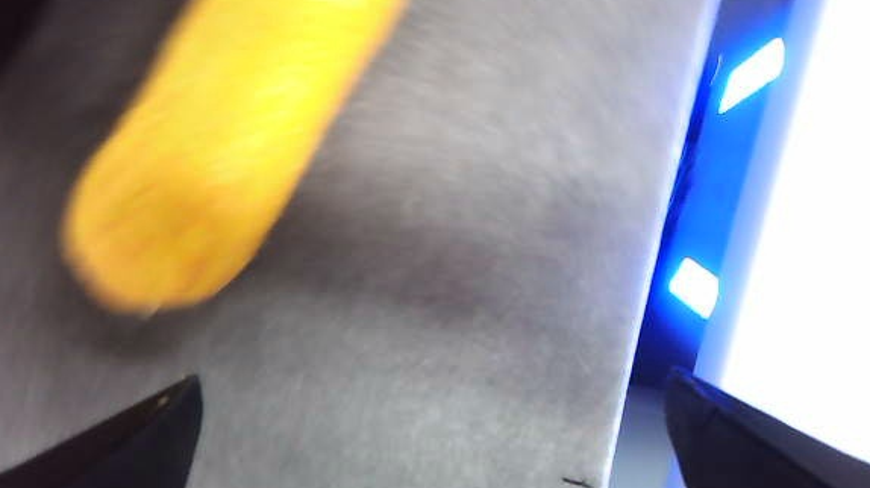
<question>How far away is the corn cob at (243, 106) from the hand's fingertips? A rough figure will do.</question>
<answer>around 8 cm</answer>
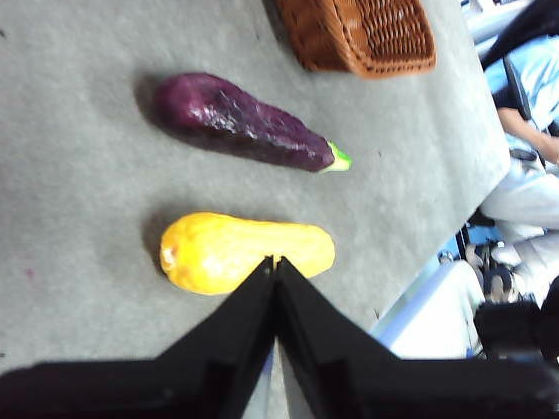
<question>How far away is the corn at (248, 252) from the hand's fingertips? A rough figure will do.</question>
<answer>around 11 cm</answer>
